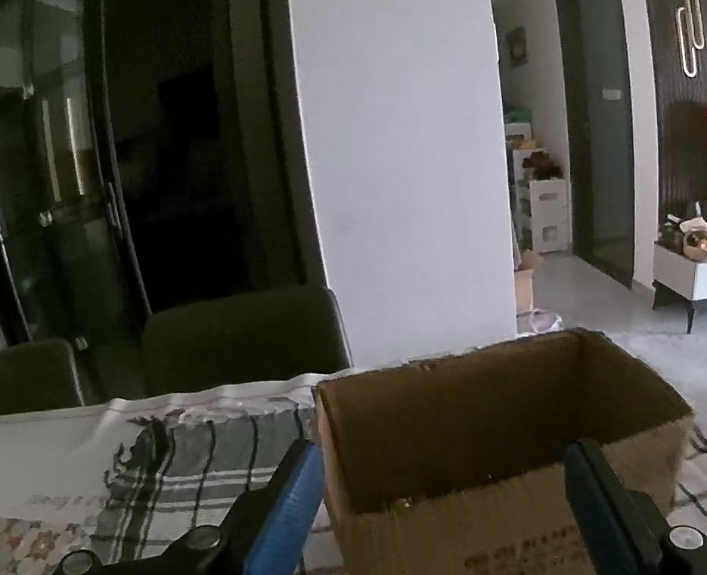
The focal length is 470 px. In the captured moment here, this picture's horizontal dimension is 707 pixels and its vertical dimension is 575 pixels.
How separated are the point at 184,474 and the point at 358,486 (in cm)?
25.1

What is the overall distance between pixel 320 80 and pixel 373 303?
69.6 cm

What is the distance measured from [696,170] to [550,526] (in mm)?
2559

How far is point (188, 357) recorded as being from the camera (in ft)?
2.46

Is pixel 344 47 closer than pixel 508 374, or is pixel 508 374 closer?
pixel 508 374

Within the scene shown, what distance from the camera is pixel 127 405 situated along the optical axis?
69.3cm

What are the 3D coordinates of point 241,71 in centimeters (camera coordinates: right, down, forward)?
(-39.5, -71.0, 140.0)

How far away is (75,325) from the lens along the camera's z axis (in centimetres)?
162.8

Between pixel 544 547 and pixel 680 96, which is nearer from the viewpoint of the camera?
pixel 544 547

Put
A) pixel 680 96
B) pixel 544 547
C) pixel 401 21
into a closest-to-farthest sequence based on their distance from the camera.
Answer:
1. pixel 544 547
2. pixel 401 21
3. pixel 680 96

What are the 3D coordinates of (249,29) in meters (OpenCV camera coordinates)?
(-0.370, -0.833, 1.326)

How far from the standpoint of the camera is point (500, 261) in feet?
4.64

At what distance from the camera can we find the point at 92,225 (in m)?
1.50

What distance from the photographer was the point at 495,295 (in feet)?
4.76

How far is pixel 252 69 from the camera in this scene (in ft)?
4.49

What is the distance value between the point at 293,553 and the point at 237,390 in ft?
2.01

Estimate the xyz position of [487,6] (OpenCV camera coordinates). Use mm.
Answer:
(352, -850, 1168)

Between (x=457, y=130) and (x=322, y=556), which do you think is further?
(x=457, y=130)

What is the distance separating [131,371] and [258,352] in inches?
47.46

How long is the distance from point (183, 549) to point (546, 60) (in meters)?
3.94

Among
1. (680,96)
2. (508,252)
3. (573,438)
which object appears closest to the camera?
(573,438)

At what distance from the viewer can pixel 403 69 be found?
1.24 meters

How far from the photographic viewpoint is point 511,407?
1.188 feet
